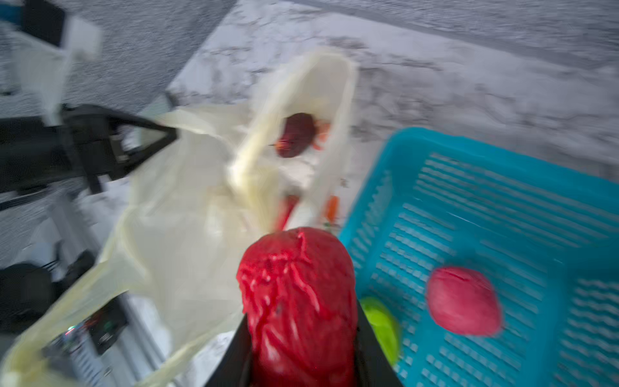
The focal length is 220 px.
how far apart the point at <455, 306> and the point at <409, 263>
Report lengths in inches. 3.2 inches
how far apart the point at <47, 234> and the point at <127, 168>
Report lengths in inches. 21.5 inches
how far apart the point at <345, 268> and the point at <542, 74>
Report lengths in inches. 19.5 inches
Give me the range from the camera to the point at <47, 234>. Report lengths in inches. 20.9 inches
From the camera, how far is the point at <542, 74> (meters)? 0.346 meters
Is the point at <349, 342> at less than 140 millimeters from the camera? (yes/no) yes
